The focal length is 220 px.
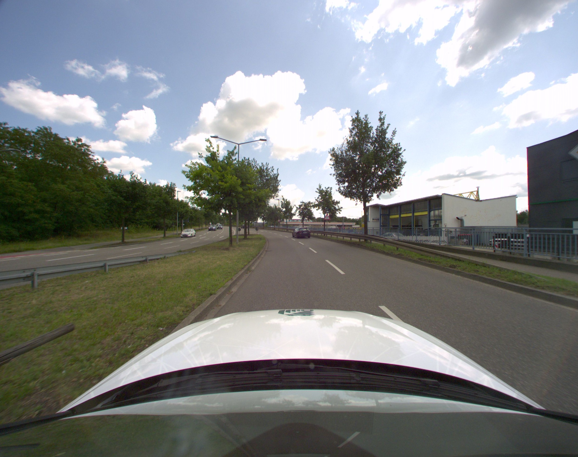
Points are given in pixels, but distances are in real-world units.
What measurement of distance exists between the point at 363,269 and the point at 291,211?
4543 centimetres

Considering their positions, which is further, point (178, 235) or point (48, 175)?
point (178, 235)

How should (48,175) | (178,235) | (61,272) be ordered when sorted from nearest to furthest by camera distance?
(61,272) < (48,175) < (178,235)

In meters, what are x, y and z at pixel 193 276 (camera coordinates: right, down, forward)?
(-2.95, 1.44, 6.39)

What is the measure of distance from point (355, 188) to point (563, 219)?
46.2ft

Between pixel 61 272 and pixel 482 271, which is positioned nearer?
pixel 482 271

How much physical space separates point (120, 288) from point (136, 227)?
155 feet

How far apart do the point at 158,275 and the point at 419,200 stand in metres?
33.7

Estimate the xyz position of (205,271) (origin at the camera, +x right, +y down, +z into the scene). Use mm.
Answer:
(-2848, 1403, 6991)

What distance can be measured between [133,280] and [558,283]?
33.6ft

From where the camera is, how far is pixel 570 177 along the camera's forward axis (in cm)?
1299

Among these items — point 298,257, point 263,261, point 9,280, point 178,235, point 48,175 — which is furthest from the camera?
point 178,235

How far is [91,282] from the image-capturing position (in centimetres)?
616

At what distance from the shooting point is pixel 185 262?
9418 mm

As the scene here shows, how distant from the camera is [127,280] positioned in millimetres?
6129

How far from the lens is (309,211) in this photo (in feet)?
130

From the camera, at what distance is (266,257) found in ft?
36.5

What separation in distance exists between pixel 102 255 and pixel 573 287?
2049cm

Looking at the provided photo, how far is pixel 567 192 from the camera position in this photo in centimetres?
1305

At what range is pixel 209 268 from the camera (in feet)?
24.7

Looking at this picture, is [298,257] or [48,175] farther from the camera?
[48,175]

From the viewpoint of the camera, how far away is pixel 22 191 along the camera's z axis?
2211 cm

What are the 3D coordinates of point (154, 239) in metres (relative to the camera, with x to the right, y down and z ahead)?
(-19.29, 1.76, 30.06)
